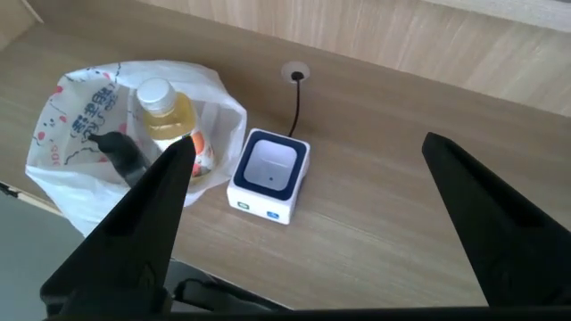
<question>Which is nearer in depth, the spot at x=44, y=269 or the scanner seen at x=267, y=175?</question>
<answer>the scanner seen at x=267, y=175</answer>
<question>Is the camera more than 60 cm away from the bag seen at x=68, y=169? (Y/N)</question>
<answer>N</answer>
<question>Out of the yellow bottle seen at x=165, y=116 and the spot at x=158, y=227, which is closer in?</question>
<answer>the spot at x=158, y=227</answer>
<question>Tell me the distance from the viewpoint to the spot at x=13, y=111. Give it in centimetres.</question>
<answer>53.1 cm</answer>
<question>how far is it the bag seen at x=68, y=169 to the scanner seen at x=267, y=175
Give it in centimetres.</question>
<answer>25.5 cm</answer>
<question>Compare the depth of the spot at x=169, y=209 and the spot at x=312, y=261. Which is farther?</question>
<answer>the spot at x=312, y=261</answer>
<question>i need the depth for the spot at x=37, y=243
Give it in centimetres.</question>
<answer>111.2 cm</answer>
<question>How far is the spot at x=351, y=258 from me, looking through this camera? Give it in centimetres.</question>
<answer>42.1 cm</answer>
